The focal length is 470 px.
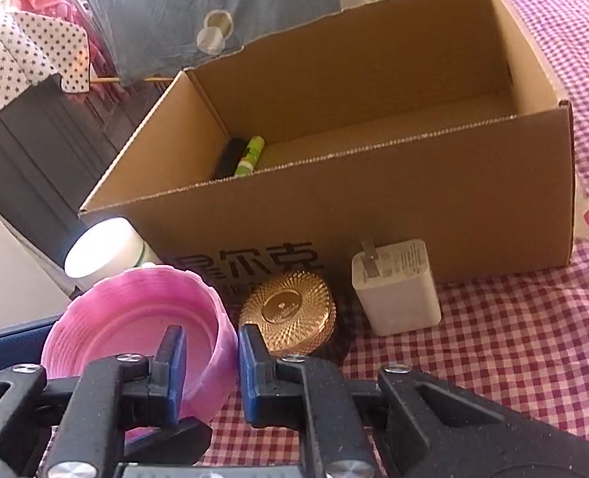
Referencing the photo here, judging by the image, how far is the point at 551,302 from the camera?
0.24m

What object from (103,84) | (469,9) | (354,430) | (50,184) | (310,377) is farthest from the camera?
(103,84)

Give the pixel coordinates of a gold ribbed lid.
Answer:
(286, 311)

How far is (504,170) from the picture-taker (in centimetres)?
21.5

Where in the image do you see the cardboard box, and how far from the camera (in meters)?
[407,197], 0.239 meters

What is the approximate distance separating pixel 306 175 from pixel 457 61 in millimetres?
231

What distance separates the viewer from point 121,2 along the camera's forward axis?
1.60 m

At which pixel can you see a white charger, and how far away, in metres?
(396, 294), 0.253 metres

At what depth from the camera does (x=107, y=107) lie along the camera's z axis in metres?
1.85

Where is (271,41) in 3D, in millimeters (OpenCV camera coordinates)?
(-17, -180, 410)

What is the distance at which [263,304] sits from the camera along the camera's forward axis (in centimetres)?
27.5

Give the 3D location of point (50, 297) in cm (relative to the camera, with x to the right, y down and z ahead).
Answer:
(-62.6, 15.8, 111.5)

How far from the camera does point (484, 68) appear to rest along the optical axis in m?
0.38

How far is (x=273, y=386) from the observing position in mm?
97

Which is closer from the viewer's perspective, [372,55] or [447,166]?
[447,166]

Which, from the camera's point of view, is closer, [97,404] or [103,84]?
[97,404]

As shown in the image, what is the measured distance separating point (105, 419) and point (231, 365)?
6.8 cm

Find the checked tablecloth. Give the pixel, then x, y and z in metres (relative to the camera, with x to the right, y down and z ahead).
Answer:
[565,361], at (0.146, 0.064, 0.219)

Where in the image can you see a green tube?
(247, 157)

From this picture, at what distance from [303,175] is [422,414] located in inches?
6.94

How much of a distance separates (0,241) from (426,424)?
116.3 centimetres

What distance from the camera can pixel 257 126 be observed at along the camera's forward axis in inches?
18.88
